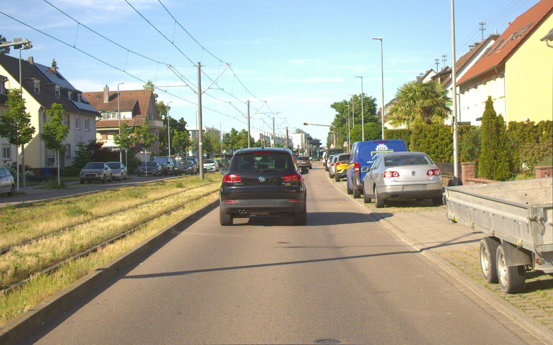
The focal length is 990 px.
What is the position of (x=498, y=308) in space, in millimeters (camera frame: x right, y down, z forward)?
(2248, 1394, 9934)

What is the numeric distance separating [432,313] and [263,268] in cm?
422

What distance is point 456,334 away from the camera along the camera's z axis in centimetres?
838

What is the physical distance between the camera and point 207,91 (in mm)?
59415

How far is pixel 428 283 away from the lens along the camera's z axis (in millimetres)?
11587

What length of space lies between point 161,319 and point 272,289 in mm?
2232

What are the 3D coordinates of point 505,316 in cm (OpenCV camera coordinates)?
(219, 139, 938)

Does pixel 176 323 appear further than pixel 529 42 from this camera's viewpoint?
No

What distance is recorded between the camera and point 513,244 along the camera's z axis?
31.9ft

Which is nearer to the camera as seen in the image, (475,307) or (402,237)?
(475,307)

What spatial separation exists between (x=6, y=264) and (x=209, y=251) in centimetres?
348

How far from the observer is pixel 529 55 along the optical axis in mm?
53174

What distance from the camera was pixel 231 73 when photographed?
59466 millimetres

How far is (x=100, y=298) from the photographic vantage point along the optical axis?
419 inches

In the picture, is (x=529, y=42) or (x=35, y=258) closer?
(x=35, y=258)

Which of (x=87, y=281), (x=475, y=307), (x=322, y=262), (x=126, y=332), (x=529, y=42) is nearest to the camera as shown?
(x=126, y=332)

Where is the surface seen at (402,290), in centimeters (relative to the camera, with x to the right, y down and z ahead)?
(144, 136, 1109)

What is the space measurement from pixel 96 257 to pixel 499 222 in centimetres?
627

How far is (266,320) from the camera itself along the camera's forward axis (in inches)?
355

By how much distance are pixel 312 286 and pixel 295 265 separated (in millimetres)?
2070

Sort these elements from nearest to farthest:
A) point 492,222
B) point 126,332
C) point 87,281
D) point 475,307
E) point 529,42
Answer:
point 126,332 → point 475,307 → point 492,222 → point 87,281 → point 529,42

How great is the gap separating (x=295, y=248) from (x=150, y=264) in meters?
2.99

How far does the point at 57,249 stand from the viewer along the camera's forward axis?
51.3 ft
